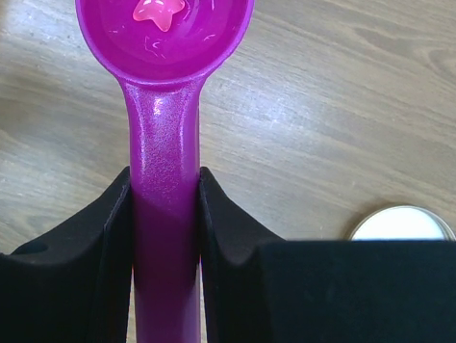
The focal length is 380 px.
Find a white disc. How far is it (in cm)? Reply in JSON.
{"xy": [401, 224], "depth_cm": 27.4}
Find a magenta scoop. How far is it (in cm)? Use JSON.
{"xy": [161, 118], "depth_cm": 11.5}
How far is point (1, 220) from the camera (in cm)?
27.1
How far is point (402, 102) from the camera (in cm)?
27.3
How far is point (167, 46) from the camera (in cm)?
11.8
